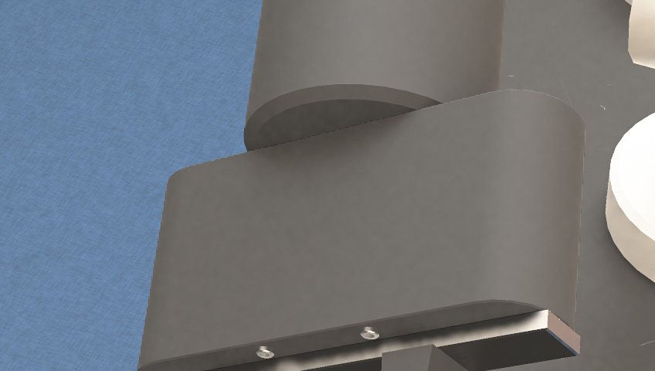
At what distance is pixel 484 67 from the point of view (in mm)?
597

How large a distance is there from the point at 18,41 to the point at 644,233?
1758 mm

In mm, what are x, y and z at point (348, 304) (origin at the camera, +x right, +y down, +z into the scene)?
(6, 31, 558)

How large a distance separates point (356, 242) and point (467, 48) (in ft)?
0.22

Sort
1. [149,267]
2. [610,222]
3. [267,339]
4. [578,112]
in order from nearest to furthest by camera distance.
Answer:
[267,339]
[610,222]
[578,112]
[149,267]

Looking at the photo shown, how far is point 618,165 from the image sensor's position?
3.652 ft

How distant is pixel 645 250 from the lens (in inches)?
42.77

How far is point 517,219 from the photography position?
543mm

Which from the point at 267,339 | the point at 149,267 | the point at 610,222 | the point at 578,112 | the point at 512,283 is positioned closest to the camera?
the point at 512,283

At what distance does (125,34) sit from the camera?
2.74m

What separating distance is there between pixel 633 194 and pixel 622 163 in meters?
0.02

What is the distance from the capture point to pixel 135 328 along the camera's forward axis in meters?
2.35

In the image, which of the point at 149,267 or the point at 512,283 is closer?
the point at 512,283

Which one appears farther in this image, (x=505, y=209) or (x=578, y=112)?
(x=578, y=112)

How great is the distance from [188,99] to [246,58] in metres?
0.11

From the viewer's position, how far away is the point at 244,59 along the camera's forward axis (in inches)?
106.47

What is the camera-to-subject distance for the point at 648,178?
110.5 centimetres

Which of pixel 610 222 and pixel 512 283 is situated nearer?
pixel 512 283

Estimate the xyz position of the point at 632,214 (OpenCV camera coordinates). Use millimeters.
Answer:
(157, 15, 1088)

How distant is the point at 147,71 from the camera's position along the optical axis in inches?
105.75

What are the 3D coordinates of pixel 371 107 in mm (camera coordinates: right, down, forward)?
(12, -21, 579)

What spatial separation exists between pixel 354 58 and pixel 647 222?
52.9 cm
